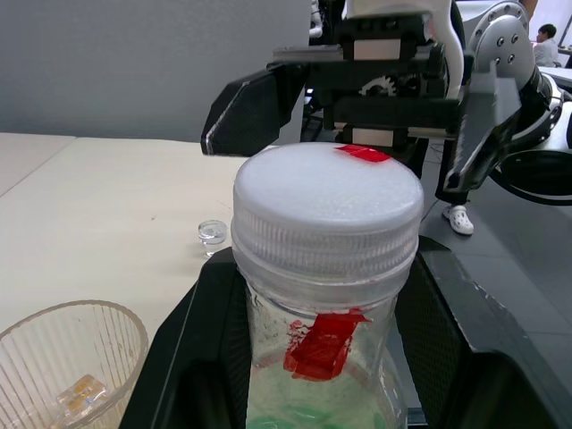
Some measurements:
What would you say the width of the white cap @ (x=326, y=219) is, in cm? 3.3 cm.
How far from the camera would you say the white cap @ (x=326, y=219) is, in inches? 2.2 in.
